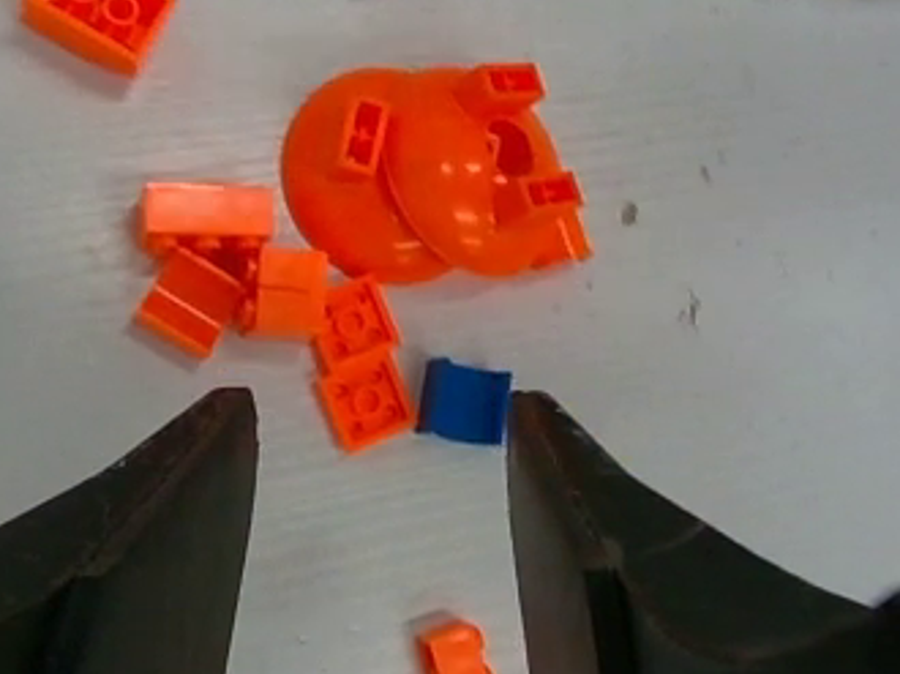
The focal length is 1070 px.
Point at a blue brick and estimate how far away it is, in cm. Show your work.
Location: (465, 402)
Opposite edges: (458, 440), (469, 368)
Apparent span = sqrt((469 - 458)**2 + (440 - 368)**2) = 73 px
Physical span ~ 1.5 cm
Distance = focal length * physical span / apparent span = 1070 * 1.5 / 73 = 22.0 cm
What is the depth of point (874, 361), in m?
0.265
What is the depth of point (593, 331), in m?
0.238
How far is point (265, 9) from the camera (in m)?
0.223
